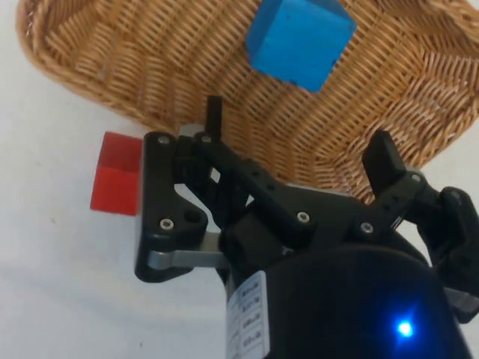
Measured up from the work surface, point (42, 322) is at 0 inches.
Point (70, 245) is 0 inches above the work surface.
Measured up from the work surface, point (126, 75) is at 2 inches.
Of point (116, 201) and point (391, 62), point (391, 62) is lower.
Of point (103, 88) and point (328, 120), point (103, 88) is higher.
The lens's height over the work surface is 13 inches.
